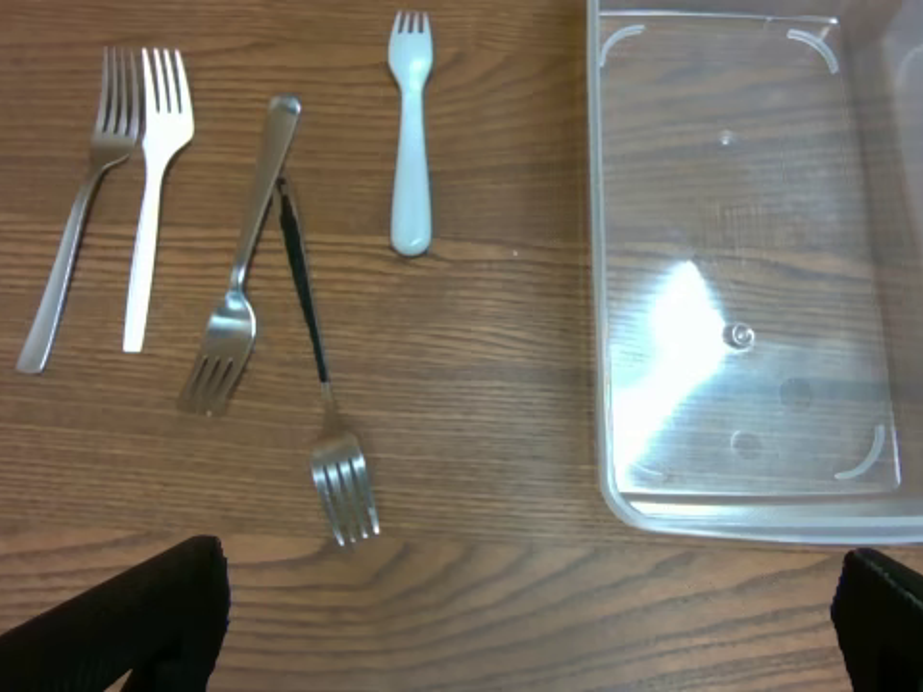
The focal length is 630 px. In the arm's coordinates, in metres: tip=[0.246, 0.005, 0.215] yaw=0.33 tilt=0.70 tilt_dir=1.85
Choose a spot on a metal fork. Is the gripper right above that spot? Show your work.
Metal fork: at (116, 131)
Spot straight below the gripper: (511, 523)
Error right in the picture ≈ -0.227 m
Error up in the picture ≈ 0.212 m
Picture right, in the arm's axes = (cos(yaw), sin(yaw)) = (cos(0.33), sin(0.33)) = (0.946, 0.324)
Picture up, in the arm's axes = (-sin(yaw), cos(yaw)) = (-0.324, 0.946)
Move = error right * picture right + error up * picture up = -0.227 * (0.946, 0.324) + 0.212 * (-0.324, 0.946) = (-0.283, 0.127) m
Goal = tip + move = (0.246, 0.005) + (-0.283, 0.127) = (-0.037, 0.132) m
Distance to move = sqrt((-0.283)^2 + 0.127^2) = 0.310 m
Lined up (within 0.02 m)? 0.310 >= 0.02, so no
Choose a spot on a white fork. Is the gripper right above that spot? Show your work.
White fork: at (168, 87)
Spot straight below the gripper: (511, 523)
Error right in the picture ≈ -0.203 m
Error up in the picture ≈ 0.241 m
Picture right, in the arm's axes = (cos(yaw), sin(yaw)) = (cos(0.33), sin(0.33)) = (0.946, 0.324)
Picture up, in the arm's axes = (-sin(yaw), cos(yaw)) = (-0.324, 0.946)
Move = error right * picture right + error up * picture up = -0.203 * (0.946, 0.324) + 0.241 * (-0.324, 0.946) = (-0.270, 0.162) m
Goal = tip + move = (0.246, 0.005) + (-0.270, 0.162) = (-0.024, 0.167) m
Distance to move = sqrt((-0.270)^2 + 0.162^2) = 0.315 m
Lined up (within 0.02 m)? 0.315 >= 0.02, so no
